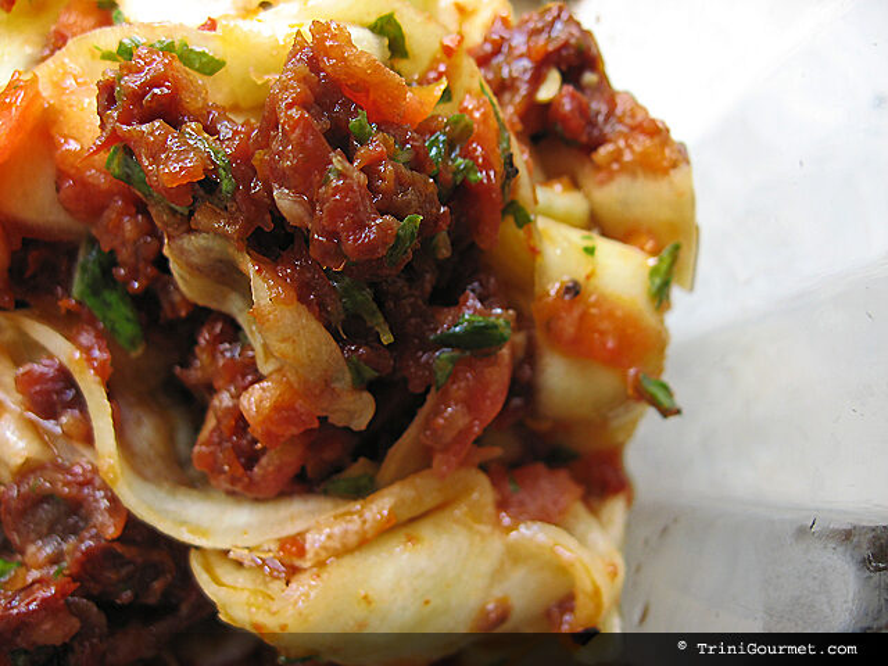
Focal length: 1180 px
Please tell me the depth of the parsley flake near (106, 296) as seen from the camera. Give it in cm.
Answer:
Roughly 13.0 cm from the viewpoint.
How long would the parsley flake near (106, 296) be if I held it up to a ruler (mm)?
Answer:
It's about 13 mm long.
